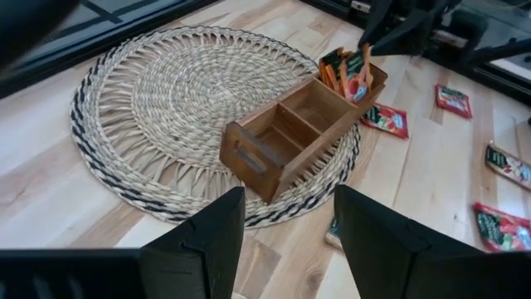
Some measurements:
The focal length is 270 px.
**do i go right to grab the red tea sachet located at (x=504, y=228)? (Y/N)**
Y

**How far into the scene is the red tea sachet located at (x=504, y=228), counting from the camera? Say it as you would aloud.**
thirty-three centimetres

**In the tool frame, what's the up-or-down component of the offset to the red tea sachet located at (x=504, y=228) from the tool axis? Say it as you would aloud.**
down: fifteen centimetres

